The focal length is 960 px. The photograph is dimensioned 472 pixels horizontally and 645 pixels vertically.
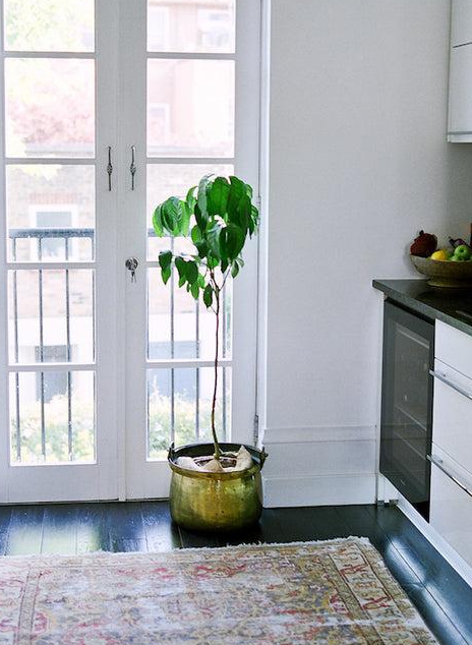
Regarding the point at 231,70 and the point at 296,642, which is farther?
the point at 231,70

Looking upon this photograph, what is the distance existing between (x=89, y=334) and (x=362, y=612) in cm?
151

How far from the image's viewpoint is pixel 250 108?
3702 millimetres

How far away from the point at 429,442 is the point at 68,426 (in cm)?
145

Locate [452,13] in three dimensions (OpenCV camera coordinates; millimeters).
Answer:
(842, -1201, 3639)

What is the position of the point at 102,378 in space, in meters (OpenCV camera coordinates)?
(-0.53, 0.22, 3.83)

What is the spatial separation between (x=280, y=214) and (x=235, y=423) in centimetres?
89

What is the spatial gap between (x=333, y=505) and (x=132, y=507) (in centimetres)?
80

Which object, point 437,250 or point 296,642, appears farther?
point 437,250

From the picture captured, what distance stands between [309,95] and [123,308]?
111 cm

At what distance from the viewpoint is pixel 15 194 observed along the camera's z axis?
12.0 ft

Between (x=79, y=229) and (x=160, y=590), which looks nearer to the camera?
(x=160, y=590)

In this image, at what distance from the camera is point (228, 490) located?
140 inches

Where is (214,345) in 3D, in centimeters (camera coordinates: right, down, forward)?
(-9, 9, 387)

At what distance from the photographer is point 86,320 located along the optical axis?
3793mm

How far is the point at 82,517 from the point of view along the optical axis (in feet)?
12.3

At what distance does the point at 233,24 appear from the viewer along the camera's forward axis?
3.64 m

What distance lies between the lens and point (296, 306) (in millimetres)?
3760

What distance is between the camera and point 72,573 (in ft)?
10.7

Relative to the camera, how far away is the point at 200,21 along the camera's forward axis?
3619 millimetres

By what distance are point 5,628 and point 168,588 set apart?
53cm
